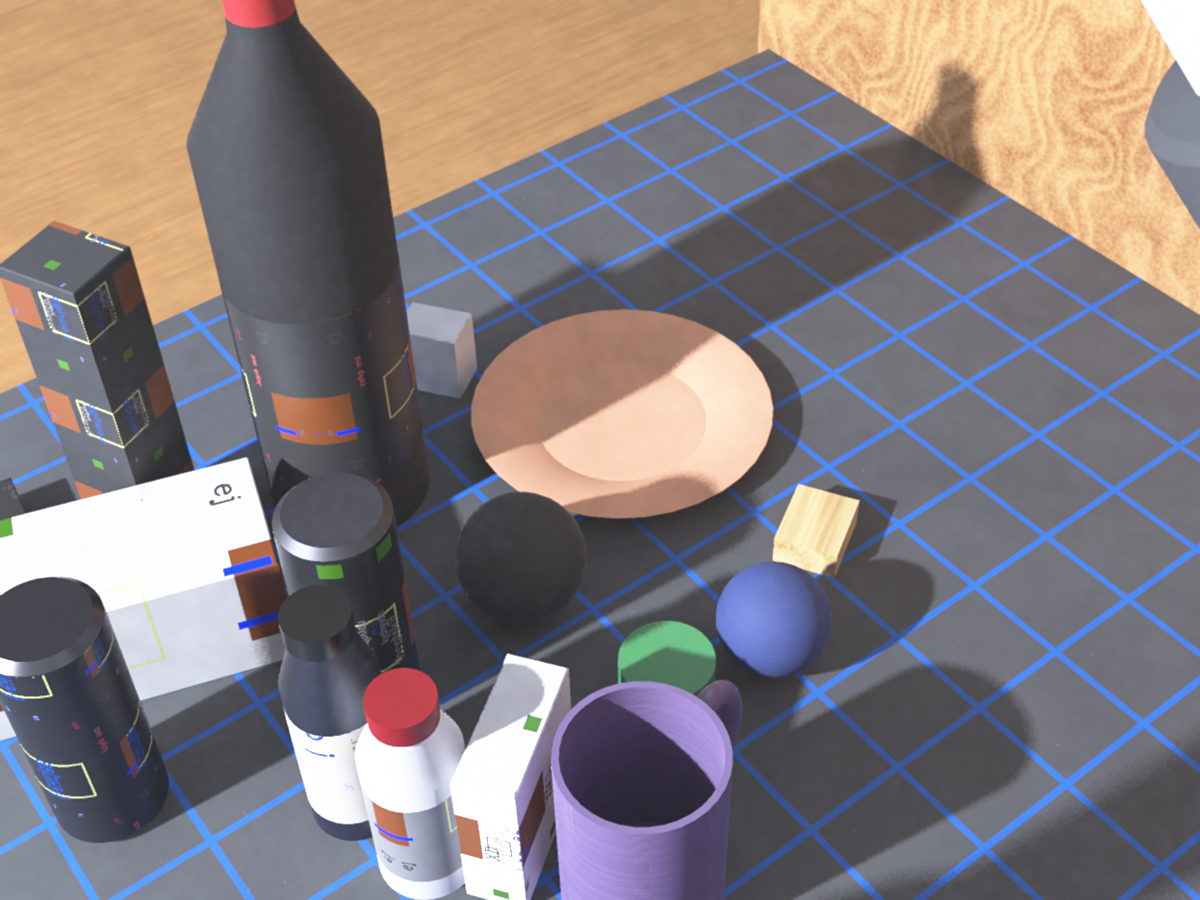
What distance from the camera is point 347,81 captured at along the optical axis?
720mm

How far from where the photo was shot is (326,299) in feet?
2.454

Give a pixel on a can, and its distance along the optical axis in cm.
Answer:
(78, 710), 66.7 cm

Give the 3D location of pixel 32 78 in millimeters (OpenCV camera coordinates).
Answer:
(-853, -558, 2406)

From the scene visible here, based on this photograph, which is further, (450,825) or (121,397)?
(121,397)

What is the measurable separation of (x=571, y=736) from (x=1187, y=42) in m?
0.433

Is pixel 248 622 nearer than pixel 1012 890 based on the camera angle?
No

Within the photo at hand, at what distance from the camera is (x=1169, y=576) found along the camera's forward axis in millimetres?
836

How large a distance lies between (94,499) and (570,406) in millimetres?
275

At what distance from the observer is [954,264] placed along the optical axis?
3.353 feet

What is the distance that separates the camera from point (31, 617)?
25.98 inches

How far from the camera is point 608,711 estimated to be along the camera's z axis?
669 mm

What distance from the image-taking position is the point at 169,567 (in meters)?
0.761

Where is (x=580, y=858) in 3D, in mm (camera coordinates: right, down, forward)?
(-8, 165, 645)

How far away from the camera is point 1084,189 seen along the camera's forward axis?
1.013 meters

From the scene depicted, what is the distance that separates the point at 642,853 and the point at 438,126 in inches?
70.76

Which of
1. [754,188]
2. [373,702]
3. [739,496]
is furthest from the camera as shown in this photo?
[754,188]

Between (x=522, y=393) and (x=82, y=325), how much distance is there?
0.280 meters
